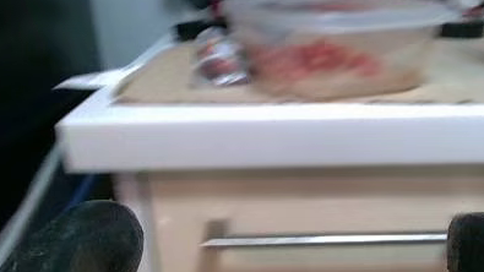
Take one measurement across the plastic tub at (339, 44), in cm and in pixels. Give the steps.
Real span ≈ 13.8 cm
Edges: (246, 49), (433, 41)
Span in pixels = sqrt((433 - 246)^2 + (49 - 41)^2) = 187 px
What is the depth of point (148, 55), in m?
0.56
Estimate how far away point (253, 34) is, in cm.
37.1
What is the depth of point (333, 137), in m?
0.34
